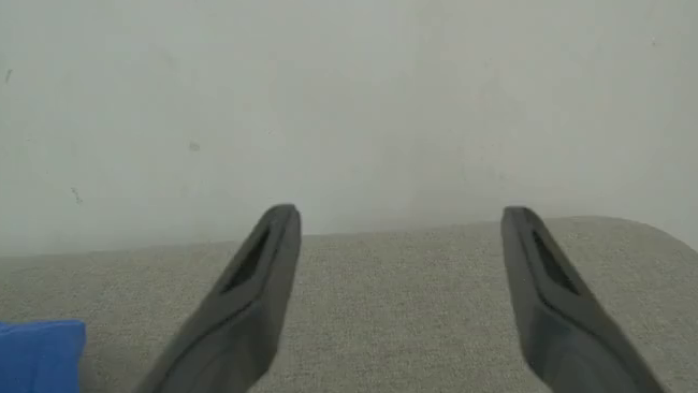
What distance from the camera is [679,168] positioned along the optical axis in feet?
1.828

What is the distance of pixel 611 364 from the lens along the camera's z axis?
66 millimetres

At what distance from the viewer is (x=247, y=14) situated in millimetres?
472

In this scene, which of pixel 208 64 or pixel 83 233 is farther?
pixel 83 233

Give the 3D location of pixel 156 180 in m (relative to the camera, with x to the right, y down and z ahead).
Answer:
(-0.195, -0.017, 0.561)

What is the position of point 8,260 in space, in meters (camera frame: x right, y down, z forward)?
(-0.270, 0.050, 0.450)

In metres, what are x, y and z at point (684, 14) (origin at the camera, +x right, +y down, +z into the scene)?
(0.326, -0.176, 0.470)

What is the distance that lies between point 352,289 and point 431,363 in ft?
0.288

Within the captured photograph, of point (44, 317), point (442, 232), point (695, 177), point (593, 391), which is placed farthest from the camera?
point (695, 177)

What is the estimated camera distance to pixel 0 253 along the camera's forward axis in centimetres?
60.3

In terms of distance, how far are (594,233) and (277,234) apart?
41.9 centimetres

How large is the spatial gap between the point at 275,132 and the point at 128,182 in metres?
0.160

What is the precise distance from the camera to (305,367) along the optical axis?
1.006 ft

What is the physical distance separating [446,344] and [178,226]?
365mm

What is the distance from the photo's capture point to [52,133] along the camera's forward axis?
53.2 centimetres

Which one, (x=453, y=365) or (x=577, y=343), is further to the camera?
(x=453, y=365)

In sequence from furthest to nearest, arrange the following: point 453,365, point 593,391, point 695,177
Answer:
point 695,177 → point 453,365 → point 593,391

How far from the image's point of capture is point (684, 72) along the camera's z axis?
1.640 ft

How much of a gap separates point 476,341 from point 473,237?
0.430ft

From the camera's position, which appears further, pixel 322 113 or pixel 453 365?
pixel 322 113

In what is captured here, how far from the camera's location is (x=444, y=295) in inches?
14.26

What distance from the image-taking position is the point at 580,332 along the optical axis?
0.072m

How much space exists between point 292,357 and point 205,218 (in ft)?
0.991
